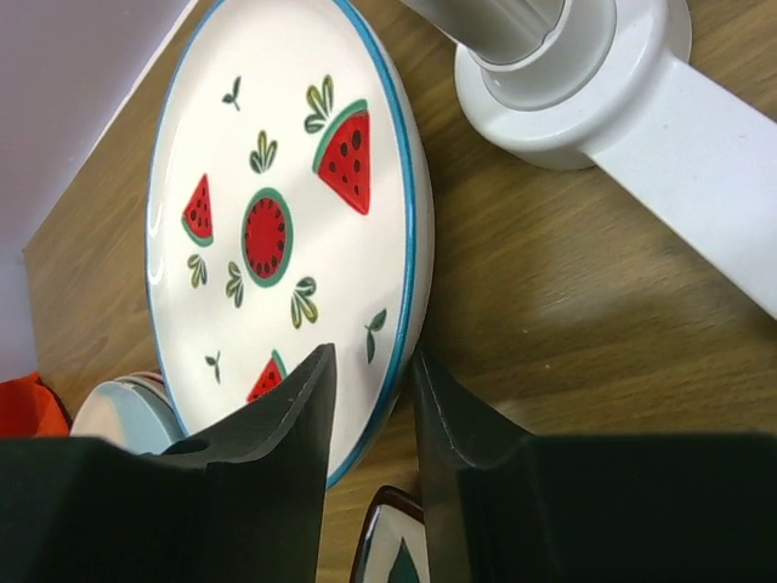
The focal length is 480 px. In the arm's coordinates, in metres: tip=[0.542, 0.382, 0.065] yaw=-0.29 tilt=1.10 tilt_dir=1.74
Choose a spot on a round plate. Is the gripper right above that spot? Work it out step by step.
Round plate: pixel (289, 227)
Spot straight below the gripper: (398, 354)
Offset right in the picture ≈ -0.060 m
Offset up in the picture ≈ 0.051 m
Picture right, in the arm's axes = (cos(yaw), sin(yaw)) = (cos(-0.29), sin(-0.29)) = (0.958, -0.286)
Picture up, in the arm's axes = (-sin(yaw), cos(yaw)) = (0.286, 0.958)
Move = offset right × picture right + offset up × picture up = -0.060 × (0.958, -0.286) + 0.051 × (0.286, 0.958) = (-0.043, 0.066) m
Goal = tip + move = (0.542, 0.382) + (-0.043, 0.066) = (0.499, 0.448) m
Length of the move = √((-0.043)² + 0.066²) = 0.079 m
Lined up (within 0.02 m)? 0.079 ≥ 0.02, so no
